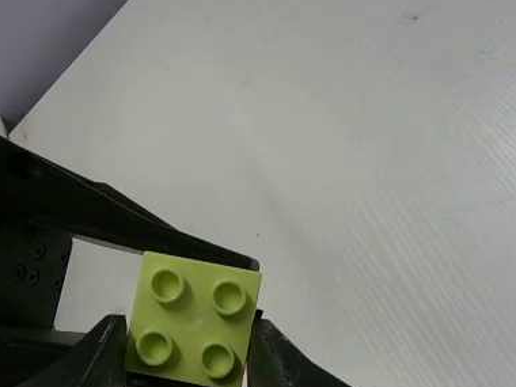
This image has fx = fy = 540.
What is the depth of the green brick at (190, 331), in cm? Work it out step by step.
Physical size ≈ 3.1 cm
Endpoints: (181, 381), (203, 262)
Size in pixels = √((203 - 181)² + (381 - 262)²) = 121 px
Distance = focal length · physical size / size in pixels = 540 · 3.1 / 121 = 13.8 cm
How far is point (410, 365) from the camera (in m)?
0.320
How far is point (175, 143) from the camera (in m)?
0.491
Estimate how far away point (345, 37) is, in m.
0.407
